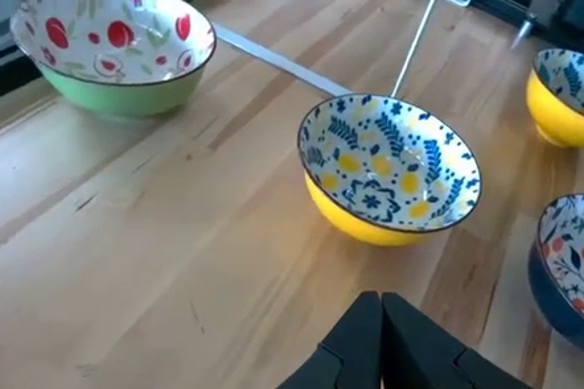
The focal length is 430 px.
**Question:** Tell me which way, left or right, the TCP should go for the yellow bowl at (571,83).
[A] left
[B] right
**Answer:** B

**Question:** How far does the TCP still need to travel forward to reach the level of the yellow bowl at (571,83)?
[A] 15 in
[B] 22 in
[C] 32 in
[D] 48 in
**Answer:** A

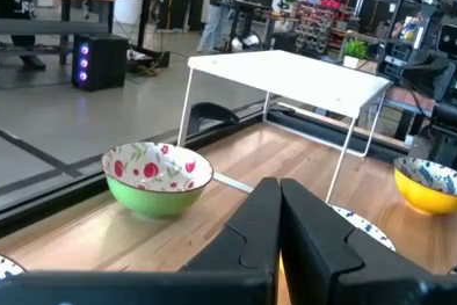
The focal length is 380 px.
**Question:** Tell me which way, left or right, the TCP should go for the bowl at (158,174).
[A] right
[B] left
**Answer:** B

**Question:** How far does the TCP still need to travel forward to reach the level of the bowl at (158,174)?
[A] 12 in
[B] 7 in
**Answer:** A

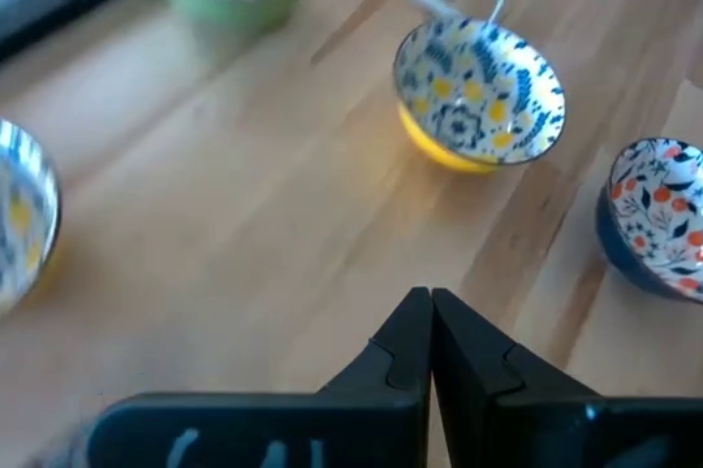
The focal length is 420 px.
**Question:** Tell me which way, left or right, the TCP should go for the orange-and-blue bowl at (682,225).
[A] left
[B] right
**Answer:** B

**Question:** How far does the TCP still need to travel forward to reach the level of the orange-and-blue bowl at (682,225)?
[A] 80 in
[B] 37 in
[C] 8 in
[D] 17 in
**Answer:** C

